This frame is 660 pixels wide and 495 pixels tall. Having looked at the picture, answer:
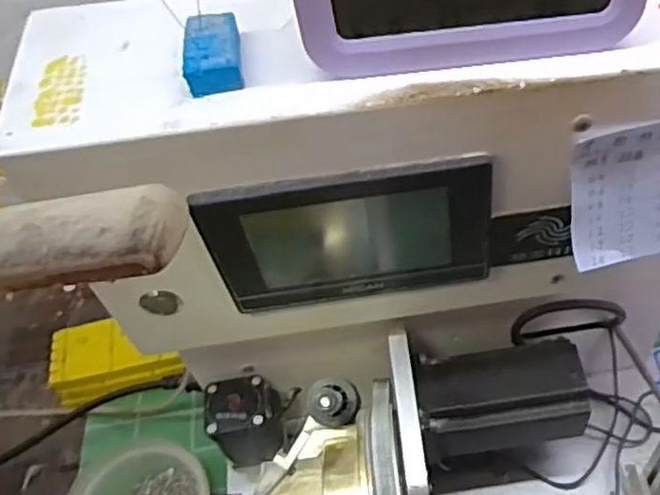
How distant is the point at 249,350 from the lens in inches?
20.04

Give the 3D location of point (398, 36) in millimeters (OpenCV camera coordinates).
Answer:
(31, -85, 293)

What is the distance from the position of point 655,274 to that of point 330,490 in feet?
0.909

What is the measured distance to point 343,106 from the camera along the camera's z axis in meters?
0.294

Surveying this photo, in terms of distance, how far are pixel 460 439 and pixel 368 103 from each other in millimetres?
264

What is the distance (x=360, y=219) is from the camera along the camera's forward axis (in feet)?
1.469

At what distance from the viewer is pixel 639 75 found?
280 mm

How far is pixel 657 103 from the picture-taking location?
29.1cm

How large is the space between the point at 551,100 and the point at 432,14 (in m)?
0.061

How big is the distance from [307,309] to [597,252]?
158 mm

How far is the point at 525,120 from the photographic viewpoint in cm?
29.8

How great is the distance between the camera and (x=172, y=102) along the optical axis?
1.020 feet

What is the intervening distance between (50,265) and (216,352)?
0.328 meters

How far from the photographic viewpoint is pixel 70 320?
0.725m

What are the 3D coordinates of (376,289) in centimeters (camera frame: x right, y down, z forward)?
(2.8, 2.4, 37.2)

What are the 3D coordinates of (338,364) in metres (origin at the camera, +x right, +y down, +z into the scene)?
(0.010, 0.089, 0.505)

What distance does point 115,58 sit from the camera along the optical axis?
1.100 feet
